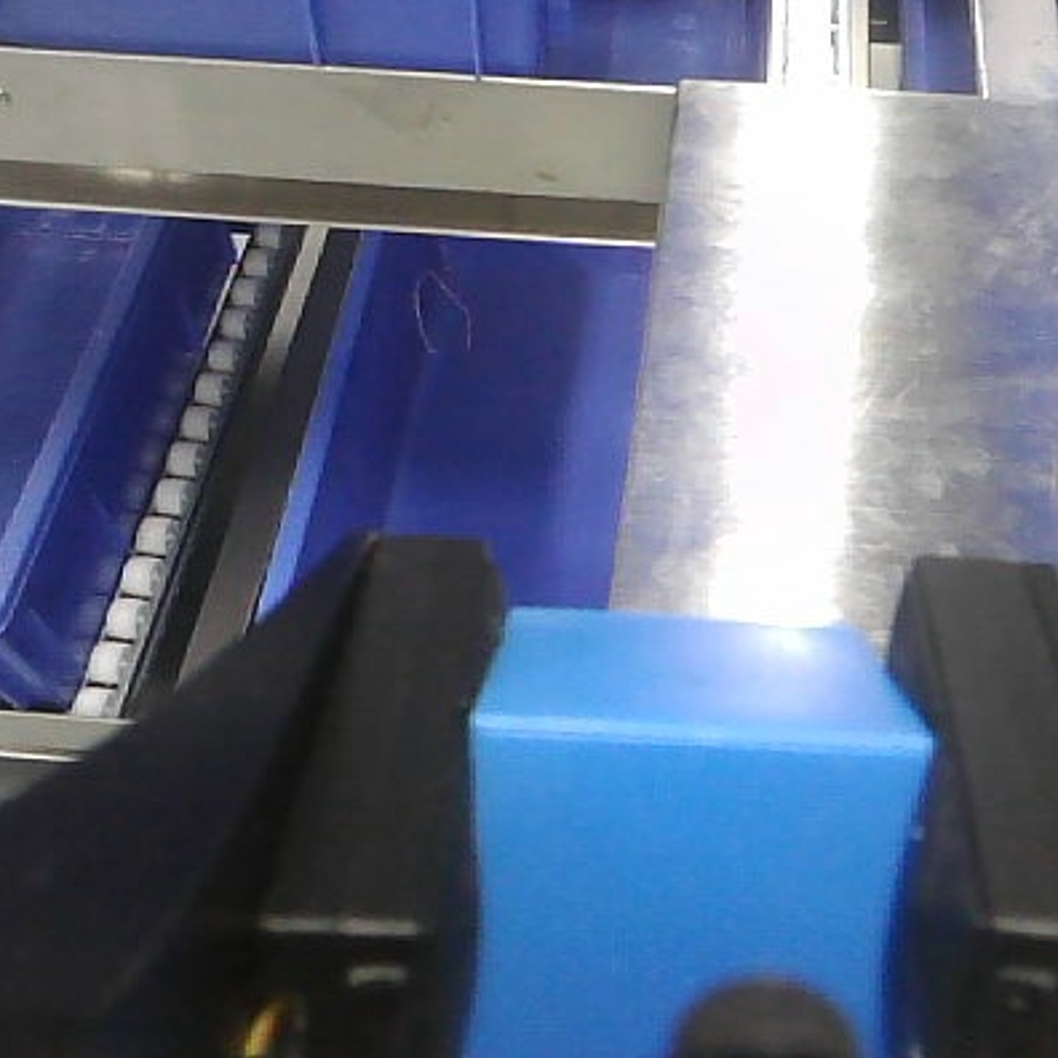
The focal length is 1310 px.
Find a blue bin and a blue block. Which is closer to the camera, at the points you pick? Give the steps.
Blue bin: pixel (20, 348), depth ≈ 117.7 cm
Blue block: pixel (698, 789), depth ≈ 9.1 cm
Comparison: 9.1 < 117.7
Answer: blue block
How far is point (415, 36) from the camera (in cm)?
53.1
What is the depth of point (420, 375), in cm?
115.8
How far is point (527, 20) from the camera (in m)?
0.523
